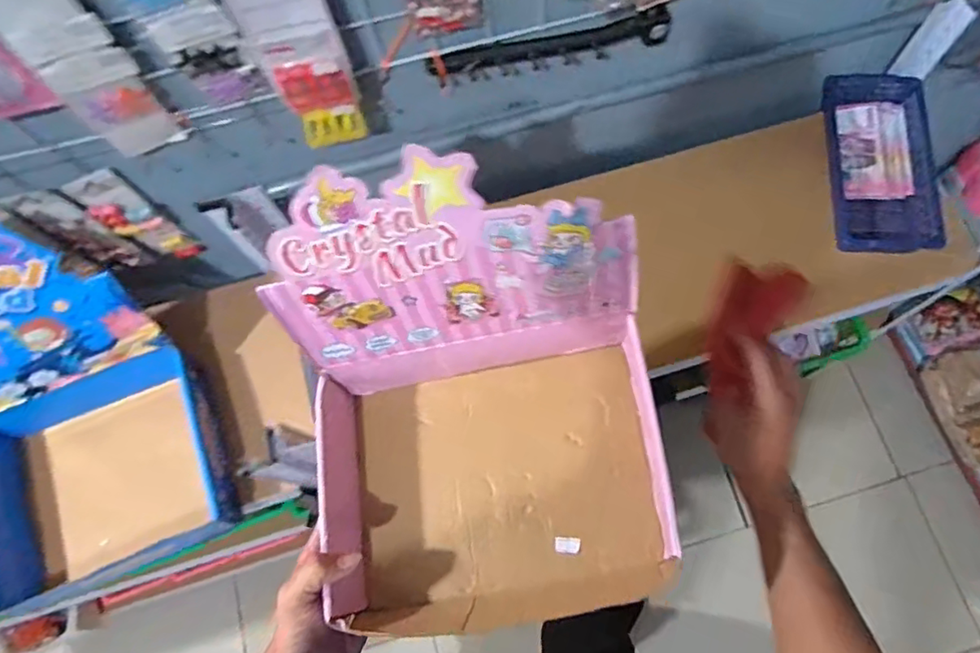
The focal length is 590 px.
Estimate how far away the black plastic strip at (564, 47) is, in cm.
62.1
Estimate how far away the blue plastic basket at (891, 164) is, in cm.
81.3
